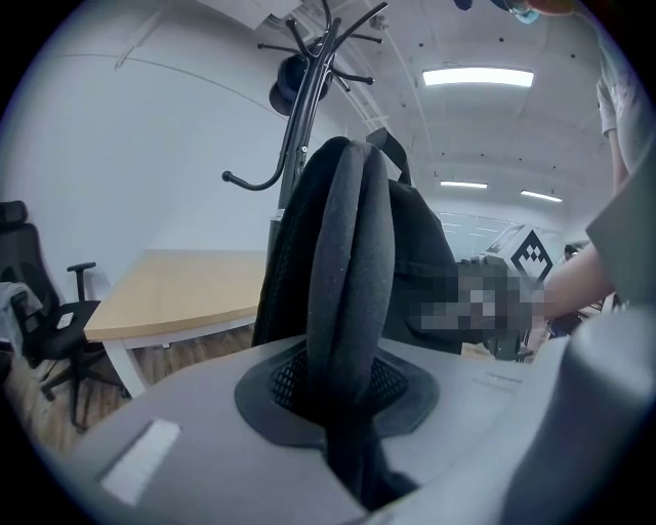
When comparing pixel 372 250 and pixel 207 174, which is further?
pixel 207 174

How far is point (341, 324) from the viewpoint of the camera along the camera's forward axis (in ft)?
0.254

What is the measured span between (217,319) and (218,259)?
657mm

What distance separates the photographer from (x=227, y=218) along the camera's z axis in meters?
1.095

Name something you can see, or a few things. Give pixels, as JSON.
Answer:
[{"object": "rack", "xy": [304, 104]}]

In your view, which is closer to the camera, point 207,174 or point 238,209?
point 207,174

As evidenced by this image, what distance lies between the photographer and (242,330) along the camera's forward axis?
1.275 m

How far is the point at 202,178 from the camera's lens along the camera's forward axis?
2.843ft

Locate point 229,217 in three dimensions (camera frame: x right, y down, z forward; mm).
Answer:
(-812, -328, 1106)

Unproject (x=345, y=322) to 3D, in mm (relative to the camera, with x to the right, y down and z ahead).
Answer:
(9, 34, 77)

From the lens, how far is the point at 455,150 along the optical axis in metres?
2.532

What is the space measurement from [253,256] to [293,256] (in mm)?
1124

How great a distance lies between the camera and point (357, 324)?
0.075m

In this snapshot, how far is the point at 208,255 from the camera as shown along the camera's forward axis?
0.873 m

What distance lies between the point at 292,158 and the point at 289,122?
0.084 meters

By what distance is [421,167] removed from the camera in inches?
130.21

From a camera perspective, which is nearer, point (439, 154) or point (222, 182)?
point (222, 182)

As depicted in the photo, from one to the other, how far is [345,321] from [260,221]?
4.793 ft
